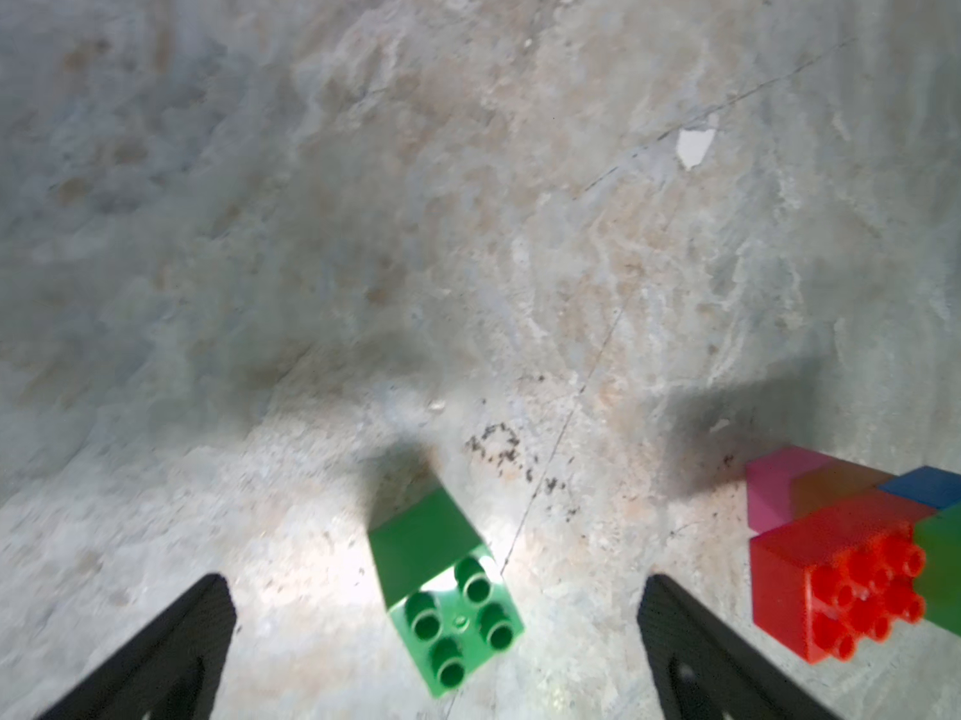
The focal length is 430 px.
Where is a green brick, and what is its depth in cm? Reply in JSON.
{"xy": [453, 614], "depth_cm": 12.1}
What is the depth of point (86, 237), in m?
0.123
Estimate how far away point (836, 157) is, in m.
0.200
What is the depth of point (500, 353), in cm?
16.1
